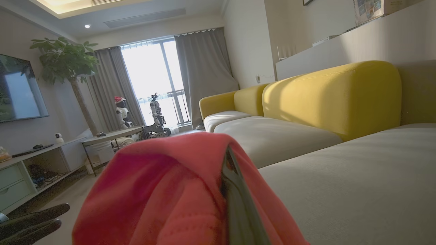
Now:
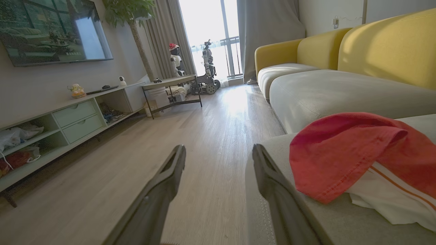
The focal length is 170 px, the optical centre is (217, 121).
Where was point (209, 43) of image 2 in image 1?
[156, 95]
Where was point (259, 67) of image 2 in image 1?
[204, 115]
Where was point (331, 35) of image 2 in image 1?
[255, 89]
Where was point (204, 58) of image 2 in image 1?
[152, 109]
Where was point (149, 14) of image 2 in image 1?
[92, 71]
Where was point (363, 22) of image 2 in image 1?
[275, 79]
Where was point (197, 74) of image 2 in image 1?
[146, 124]
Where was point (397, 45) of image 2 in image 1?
[295, 98]
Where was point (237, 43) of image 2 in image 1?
[183, 95]
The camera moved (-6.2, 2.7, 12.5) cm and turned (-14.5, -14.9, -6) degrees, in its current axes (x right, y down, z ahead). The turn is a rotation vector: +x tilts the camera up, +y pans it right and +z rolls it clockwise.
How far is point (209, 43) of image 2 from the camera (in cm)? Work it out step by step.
In image 1: (156, 95)
Lens distortion: small
With the camera's turn undone = (156, 95) rotated by (14.5, 14.9, 6) degrees = (205, 47)
Shift in x = 205 - 209 = -4 px, too small to triangulate
Depth ~ 322.7 cm
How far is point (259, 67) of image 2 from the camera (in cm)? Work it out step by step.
In image 1: (204, 115)
Lens distortion: small
With the camera's turn undone = (204, 115) rotated by (14.5, 14.9, 6) degrees = (252, 71)
Shift in x = 252 - 259 = -7 px, too small to triangulate
Depth ~ 278.6 cm
